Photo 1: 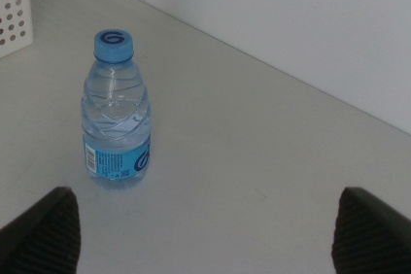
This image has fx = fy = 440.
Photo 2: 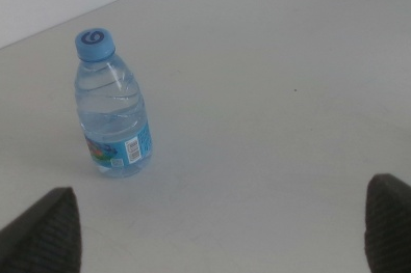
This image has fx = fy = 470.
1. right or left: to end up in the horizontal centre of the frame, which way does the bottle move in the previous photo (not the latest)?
right
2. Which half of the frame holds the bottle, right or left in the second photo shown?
left
